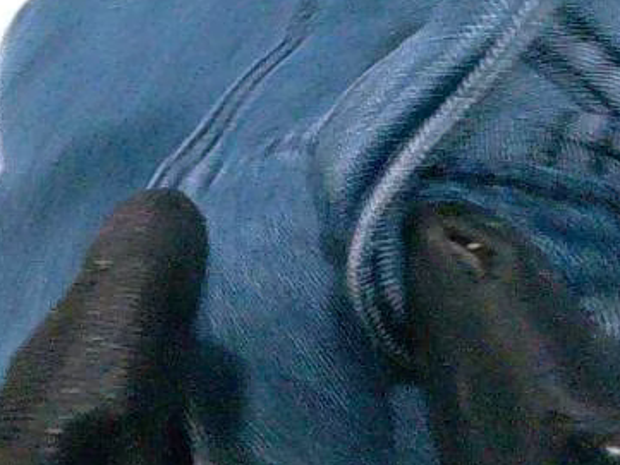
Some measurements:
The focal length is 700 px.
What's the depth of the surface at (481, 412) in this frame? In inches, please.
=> 2.8 in from the camera.
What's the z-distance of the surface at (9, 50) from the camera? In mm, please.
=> I'd say 266 mm.
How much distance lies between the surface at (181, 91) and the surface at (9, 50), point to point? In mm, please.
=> It's about 112 mm.
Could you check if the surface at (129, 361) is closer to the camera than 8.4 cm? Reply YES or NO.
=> YES.
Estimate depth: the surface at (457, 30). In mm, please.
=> 91 mm from the camera.
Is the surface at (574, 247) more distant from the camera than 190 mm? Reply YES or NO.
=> NO.
